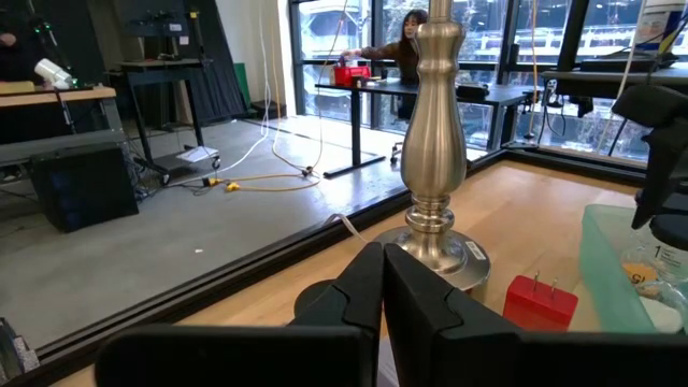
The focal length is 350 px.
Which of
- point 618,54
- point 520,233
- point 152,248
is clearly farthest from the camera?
point 152,248

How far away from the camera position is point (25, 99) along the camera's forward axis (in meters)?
2.01

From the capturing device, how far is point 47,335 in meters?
1.44

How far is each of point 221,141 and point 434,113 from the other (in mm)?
4234

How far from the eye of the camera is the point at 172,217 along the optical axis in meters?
2.40

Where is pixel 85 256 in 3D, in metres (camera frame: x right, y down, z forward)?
(-1.500, 0.340, 1.973)

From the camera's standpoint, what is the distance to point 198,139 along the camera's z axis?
136.74 inches

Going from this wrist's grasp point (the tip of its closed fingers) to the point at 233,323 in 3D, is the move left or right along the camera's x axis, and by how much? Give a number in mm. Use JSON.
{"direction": "left", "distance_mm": 115}

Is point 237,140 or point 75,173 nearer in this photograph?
point 75,173

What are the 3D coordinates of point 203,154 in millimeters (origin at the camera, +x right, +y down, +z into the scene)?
(-1357, -405, 3281)

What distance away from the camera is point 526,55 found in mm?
3198

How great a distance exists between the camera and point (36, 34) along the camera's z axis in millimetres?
2238

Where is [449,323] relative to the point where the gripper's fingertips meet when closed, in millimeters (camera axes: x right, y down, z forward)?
(7, 3, -50)

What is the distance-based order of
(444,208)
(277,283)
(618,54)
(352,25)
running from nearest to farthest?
(444,208)
(277,283)
(618,54)
(352,25)

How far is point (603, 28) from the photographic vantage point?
2.65 meters

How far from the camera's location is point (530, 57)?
319.0 centimetres

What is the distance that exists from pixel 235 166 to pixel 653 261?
3345 mm

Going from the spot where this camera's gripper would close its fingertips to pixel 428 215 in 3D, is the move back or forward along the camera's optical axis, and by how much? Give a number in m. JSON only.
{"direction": "forward", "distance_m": 0.218}

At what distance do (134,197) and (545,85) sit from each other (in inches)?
99.36

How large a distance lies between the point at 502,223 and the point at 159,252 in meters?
2.02

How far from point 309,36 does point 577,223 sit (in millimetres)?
4620

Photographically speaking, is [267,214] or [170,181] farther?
[170,181]

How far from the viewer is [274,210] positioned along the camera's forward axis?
2.49 m

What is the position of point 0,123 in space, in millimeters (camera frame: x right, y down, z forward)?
(-2192, -468, 2182)

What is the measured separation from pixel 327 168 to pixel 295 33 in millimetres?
2356

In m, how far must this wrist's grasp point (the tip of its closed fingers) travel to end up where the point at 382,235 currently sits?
0.29

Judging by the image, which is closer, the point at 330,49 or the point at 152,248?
the point at 152,248
